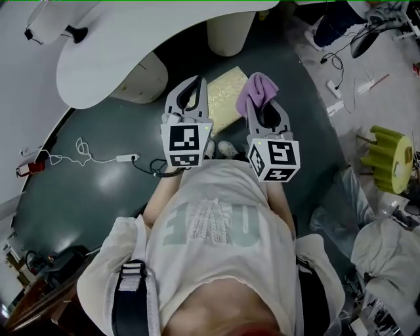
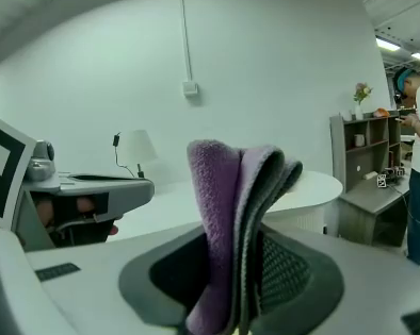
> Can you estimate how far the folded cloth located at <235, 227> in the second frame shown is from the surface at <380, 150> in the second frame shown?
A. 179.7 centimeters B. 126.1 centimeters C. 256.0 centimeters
A.
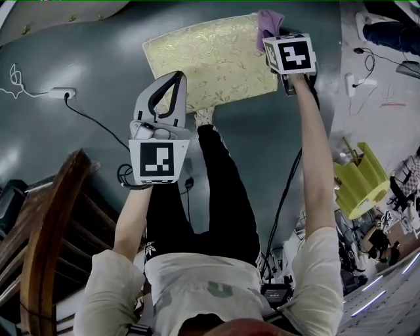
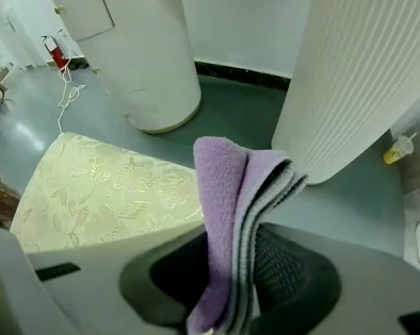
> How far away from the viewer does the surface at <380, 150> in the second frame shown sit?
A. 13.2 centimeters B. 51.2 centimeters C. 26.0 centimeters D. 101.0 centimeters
D.
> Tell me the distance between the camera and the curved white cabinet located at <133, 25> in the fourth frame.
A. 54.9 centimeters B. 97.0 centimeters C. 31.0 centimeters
C.
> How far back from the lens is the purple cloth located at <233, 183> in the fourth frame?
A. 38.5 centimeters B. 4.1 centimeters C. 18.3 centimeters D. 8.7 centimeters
D.
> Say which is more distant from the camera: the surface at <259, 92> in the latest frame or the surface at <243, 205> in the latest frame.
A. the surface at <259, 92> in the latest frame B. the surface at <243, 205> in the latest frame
A.
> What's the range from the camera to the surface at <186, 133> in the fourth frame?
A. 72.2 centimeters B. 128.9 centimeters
A.
